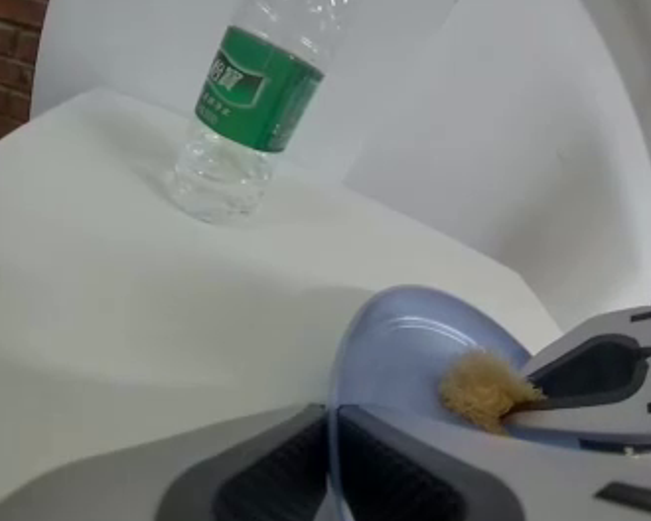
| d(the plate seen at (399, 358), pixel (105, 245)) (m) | 0.18 |
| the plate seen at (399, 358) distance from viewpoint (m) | 0.18 |
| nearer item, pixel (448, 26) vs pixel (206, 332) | pixel (206, 332) |
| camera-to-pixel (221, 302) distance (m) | 0.16 |
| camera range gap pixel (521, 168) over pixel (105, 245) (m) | 0.51 |
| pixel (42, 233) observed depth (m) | 0.12 |
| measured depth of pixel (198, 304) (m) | 0.15 |
